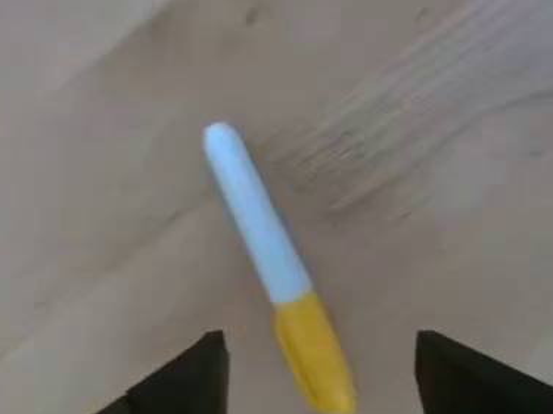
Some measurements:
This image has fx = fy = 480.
Relative to the gripper's fingertips, the yellow marker seen at (277, 271) is positioned 0.01 metres to the left, 0.01 metres up and 0.03 metres forward.
